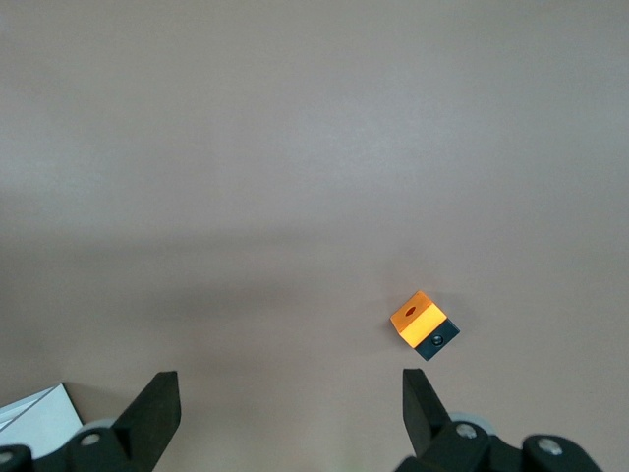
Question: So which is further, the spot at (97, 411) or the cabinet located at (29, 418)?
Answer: The spot at (97, 411).

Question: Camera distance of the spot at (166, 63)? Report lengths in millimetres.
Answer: About 593 mm.

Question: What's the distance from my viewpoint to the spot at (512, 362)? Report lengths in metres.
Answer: About 0.676 m.

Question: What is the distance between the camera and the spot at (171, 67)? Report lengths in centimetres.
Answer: About 59.4 cm.

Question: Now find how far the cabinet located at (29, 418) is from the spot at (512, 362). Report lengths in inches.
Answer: About 31.4 in.

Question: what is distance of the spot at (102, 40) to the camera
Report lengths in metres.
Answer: About 0.587 m.

